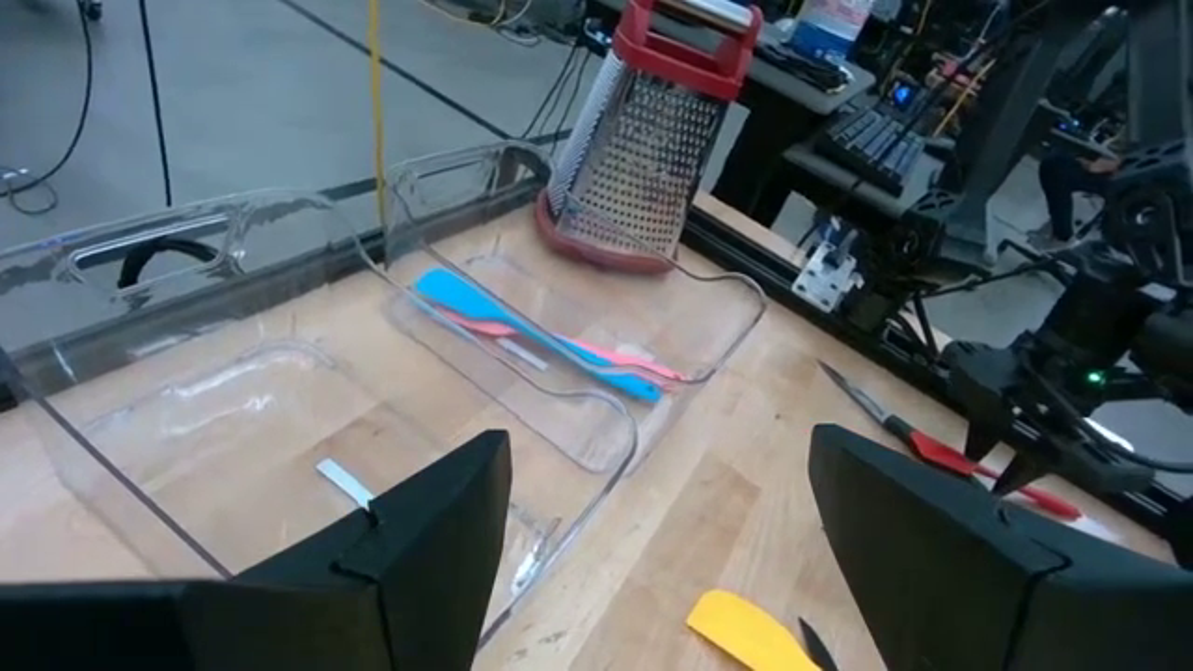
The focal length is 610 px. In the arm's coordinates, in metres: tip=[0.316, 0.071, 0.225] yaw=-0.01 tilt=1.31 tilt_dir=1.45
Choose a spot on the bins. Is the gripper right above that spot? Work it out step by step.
Bins: pixel (578, 422)
Spot straight below the gripper: below the picture
Offset right in the picture ≈ 0.057 m
Offset up in the picture ≈ 0.240 m
Picture right, in the arm's axes = (cos(yaw), sin(yaw)) = (cos(-0.01), sin(-0.01)) = (1.000, -0.010)
Picture up, in the arm's axes = (-sin(yaw), cos(yaw)) = (0.010, 1.000)
Move = offset right × picture right + offset up × picture up = 0.057 × (1.000, -0.010) + 0.240 × (0.010, 1.000) = (0.059, 0.239) m
Goal = tip + move = (0.316, 0.071) + (0.059, 0.239) = (0.375, 0.310) m
Length of the move = √(0.059² + 0.239²) = 0.246 m
Lined up (within 0.02 m)? 0.246 ≥ 0.02, so no
